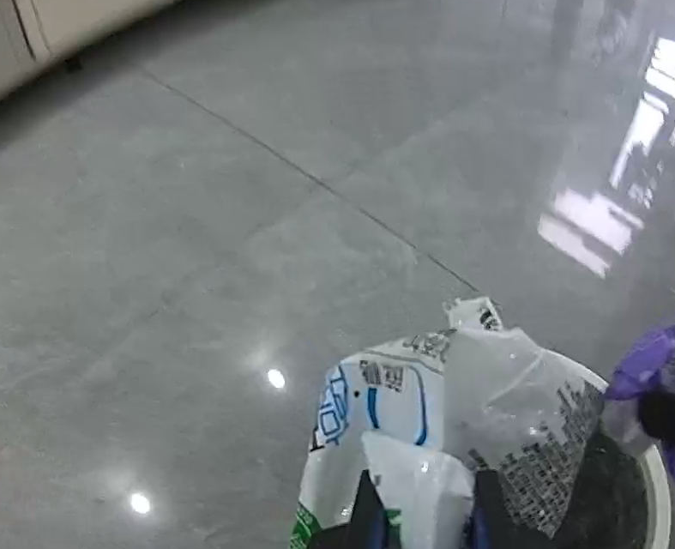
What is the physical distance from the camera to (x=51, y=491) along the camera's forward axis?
592 millimetres

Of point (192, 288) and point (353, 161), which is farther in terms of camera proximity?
point (353, 161)

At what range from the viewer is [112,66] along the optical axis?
1.316 meters

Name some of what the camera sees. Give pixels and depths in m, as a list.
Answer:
- floor (263,157): 0.971 m
- white wrapper (435,440): 0.109 m

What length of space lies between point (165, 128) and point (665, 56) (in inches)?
55.00

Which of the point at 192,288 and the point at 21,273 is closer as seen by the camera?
the point at 192,288

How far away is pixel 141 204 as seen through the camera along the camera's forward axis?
919 mm

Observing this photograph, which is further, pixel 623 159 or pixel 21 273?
pixel 623 159

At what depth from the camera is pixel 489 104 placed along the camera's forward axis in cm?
105.4

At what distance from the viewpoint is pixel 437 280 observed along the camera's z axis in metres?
0.755

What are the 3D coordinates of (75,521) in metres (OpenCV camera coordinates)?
(-0.352, 0.296, 0.564)

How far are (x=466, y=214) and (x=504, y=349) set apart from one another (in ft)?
2.447

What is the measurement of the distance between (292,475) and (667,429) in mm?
497

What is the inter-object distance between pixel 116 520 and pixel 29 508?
14.7 cm

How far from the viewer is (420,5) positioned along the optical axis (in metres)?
1.427

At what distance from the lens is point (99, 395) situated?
0.678m

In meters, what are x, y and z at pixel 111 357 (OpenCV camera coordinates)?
(-0.335, 0.109, 0.717)

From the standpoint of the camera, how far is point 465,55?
3.960 ft
